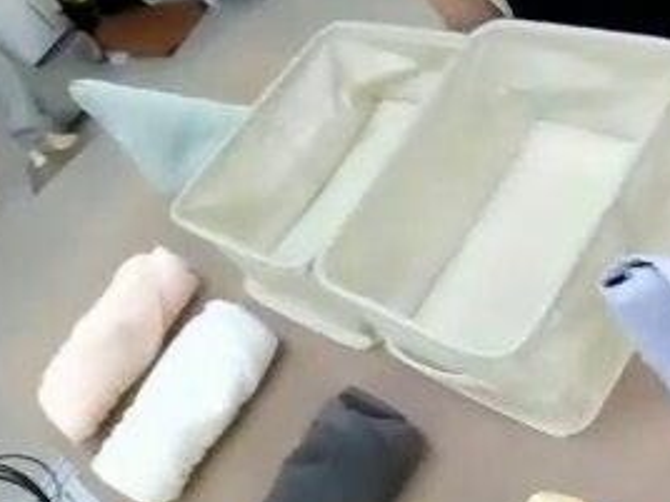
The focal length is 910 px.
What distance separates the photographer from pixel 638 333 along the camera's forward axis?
20.63 inches

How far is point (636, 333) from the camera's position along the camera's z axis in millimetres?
526

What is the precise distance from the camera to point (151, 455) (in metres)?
0.843

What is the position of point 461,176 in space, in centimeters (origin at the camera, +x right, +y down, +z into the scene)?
(11.3, -6.7, 81.1)

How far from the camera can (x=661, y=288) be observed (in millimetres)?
508

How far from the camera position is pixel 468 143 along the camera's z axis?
0.807 metres

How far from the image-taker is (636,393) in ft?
2.253

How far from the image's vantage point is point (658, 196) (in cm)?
64.4

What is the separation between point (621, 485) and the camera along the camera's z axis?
0.656 m

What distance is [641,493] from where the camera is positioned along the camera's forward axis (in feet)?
2.099
